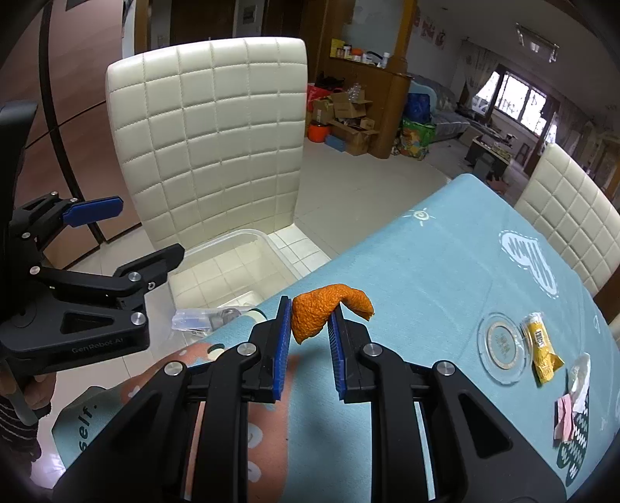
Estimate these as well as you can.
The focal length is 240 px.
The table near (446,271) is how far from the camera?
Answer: Roughly 23.2 cm from the viewpoint.
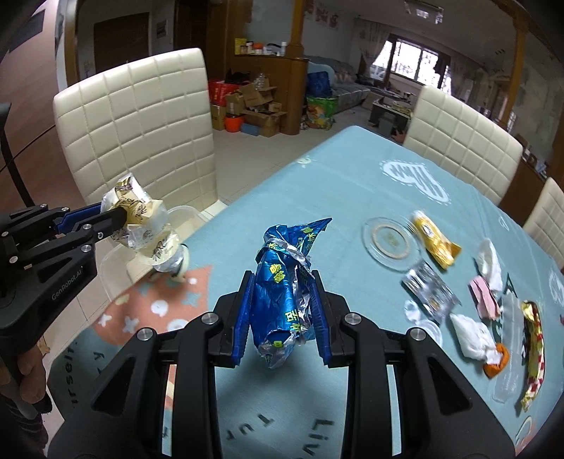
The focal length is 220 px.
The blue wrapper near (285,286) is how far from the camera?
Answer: Roughly 9.0 cm from the viewpoint.
